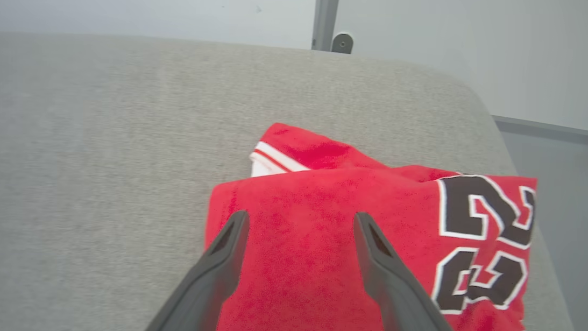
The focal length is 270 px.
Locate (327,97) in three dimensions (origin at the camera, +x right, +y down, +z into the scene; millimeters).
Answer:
(36, -74, 293)

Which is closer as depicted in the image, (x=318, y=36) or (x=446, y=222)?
(x=446, y=222)

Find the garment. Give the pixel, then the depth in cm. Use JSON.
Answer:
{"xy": [331, 195], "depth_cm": 17.4}

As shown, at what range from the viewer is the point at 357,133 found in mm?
265

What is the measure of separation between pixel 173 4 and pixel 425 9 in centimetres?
50.1

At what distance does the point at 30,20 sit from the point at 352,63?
2.034 ft

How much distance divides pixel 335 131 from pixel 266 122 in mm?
69

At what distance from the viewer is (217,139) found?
240mm

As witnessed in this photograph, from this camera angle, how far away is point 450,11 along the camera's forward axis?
1.816 feet

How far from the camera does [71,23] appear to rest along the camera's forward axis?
1.646 feet

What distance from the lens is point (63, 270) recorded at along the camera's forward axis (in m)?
0.173

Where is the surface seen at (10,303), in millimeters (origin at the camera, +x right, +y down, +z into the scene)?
(-183, 89, 160)

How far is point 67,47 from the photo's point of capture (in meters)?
0.305

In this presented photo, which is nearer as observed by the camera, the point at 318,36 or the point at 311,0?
the point at 311,0

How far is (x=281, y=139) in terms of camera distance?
21.9cm

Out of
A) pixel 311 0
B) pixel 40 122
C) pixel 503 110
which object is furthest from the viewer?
pixel 503 110

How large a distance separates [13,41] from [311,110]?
0.376 metres

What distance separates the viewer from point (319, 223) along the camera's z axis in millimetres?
167
